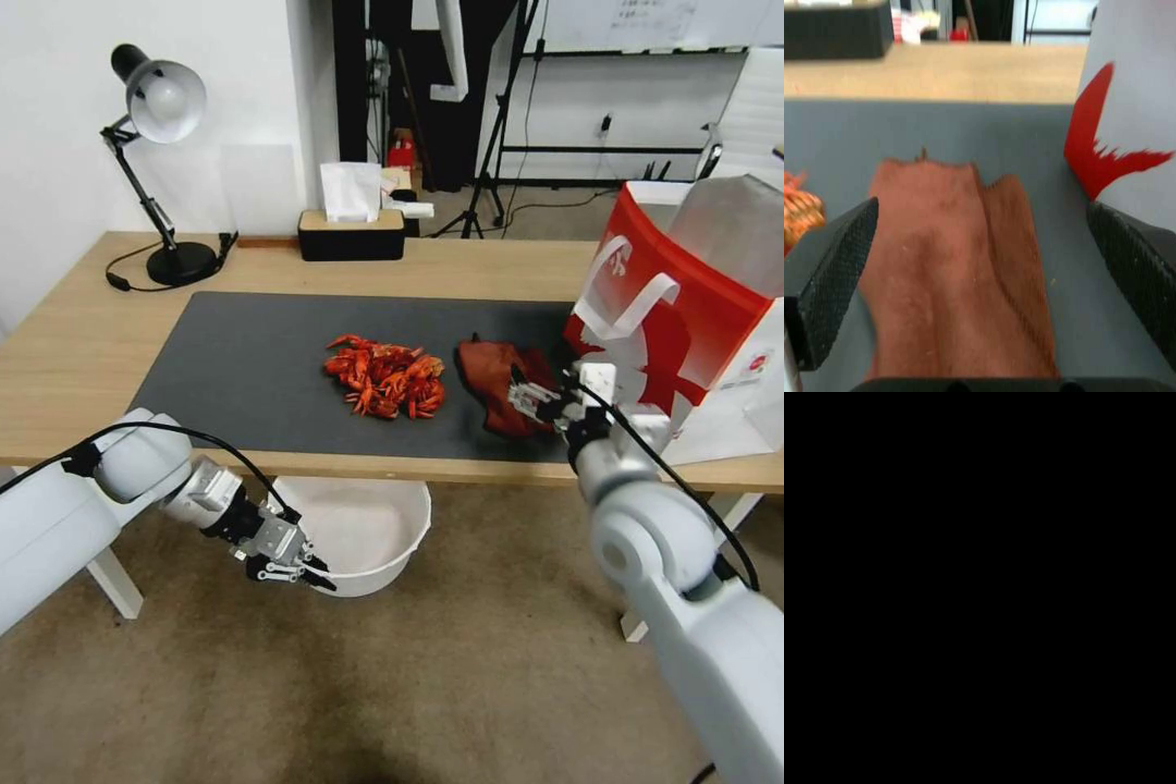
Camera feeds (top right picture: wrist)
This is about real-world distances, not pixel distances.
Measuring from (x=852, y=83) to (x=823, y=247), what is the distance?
467 millimetres

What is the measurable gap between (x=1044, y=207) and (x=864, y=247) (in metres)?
0.201

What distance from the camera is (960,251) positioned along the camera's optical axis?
0.190m

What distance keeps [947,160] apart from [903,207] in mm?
110

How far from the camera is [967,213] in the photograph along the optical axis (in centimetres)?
22.5

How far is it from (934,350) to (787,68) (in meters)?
0.588

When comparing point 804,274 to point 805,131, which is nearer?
point 804,274

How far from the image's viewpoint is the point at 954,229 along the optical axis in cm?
20.4

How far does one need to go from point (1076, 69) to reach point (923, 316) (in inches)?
18.88

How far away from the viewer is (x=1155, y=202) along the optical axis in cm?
18.4

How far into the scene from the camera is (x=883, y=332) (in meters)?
0.147

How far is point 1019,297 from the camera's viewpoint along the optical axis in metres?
0.185

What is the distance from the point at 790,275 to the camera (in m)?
0.072

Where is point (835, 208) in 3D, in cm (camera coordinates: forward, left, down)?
(26.1, 14.8, 0.9)

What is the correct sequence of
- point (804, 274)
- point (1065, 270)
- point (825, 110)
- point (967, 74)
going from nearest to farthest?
point (804, 274)
point (1065, 270)
point (825, 110)
point (967, 74)

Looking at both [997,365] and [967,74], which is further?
[967,74]

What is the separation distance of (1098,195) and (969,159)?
146 mm

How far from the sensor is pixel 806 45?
0.501 m

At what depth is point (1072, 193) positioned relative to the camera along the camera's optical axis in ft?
0.944

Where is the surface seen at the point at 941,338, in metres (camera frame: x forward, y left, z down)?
(0.153, 0.022, 0.062)

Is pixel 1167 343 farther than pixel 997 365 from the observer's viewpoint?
No

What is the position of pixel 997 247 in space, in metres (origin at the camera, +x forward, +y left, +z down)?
(0.223, -0.014, 0.032)

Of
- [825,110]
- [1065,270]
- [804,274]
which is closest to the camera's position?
[804,274]
